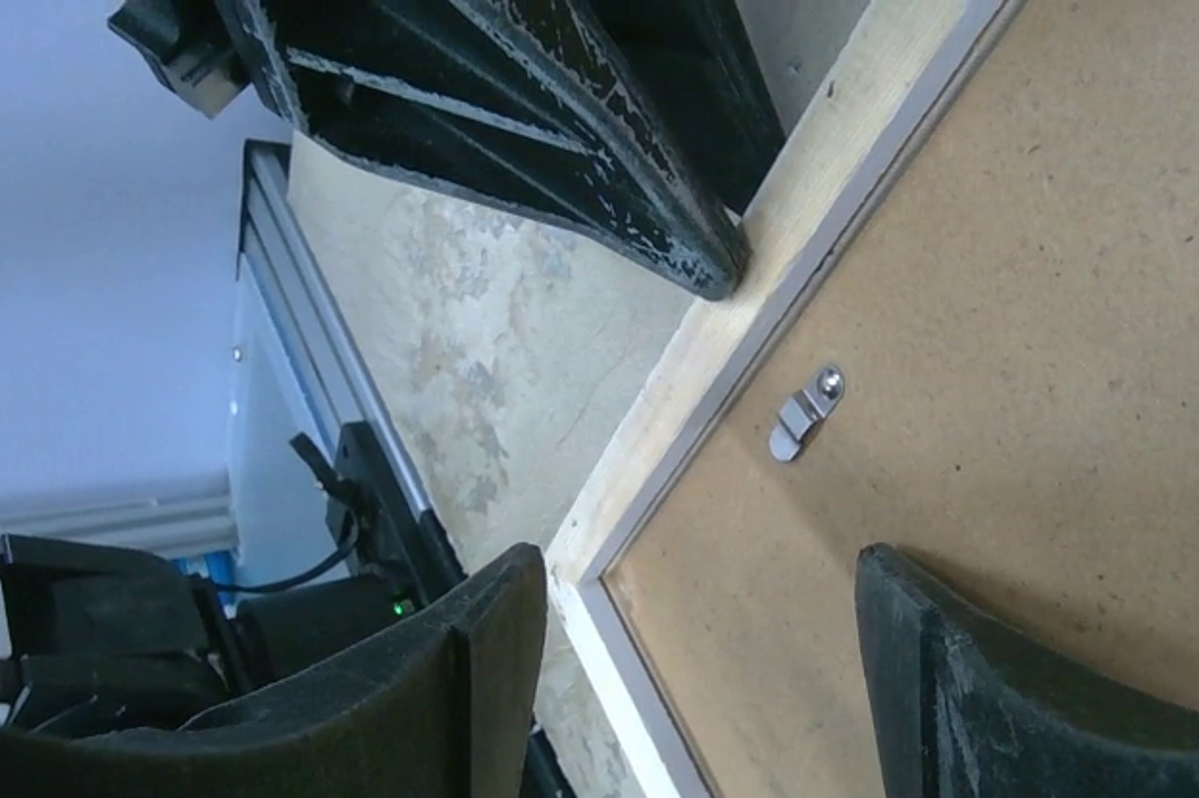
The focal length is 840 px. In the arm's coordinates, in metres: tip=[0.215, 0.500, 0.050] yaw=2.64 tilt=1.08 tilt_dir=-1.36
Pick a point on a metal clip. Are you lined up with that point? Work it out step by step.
Metal clip: at (811, 404)
Where the gripper would land if it went straight down: (805, 537)
Offset right in the picture ~ 0.003 m
Offset up in the picture ~ 0.027 m
Picture right, in the arm's axes = (cos(yaw), sin(yaw)) = (cos(2.64), sin(2.64)) = (-0.877, 0.481)
Picture up, in the arm's axes = (-sin(yaw), cos(yaw)) = (-0.481, -0.877)
Move = offset right * picture right + offset up * picture up = 0.003 * (-0.877, 0.481) + 0.027 * (-0.481, -0.877) = (-0.016, -0.022) m
New position = tip + move = (0.215, 0.500) + (-0.016, -0.022) = (0.199, 0.478) m
Length of the move = sqrt((-0.016)**2 + (-0.022)**2) = 0.027 m
Lined up (within 0.02 m)? 0.027 >= 0.02, so no
